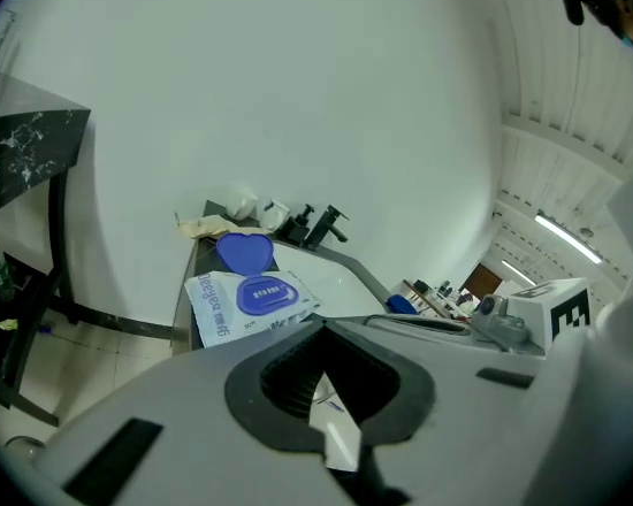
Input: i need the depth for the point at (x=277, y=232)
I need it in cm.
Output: 59.6cm
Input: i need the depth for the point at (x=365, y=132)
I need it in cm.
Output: 53.7cm
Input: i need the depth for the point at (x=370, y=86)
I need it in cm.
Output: 43.2cm
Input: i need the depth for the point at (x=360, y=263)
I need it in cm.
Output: 96.8cm
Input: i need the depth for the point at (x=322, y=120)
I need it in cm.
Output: 45.4cm
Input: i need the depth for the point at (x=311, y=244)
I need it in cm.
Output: 67.4cm
